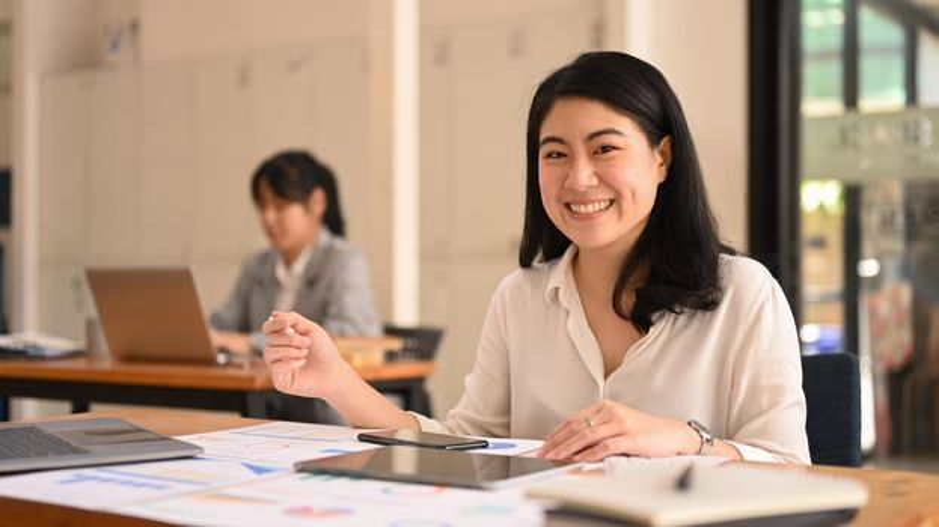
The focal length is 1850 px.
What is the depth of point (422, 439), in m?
1.805
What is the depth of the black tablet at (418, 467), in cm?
161.6
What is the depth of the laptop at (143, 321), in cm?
302.7
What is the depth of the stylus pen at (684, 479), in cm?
140.9
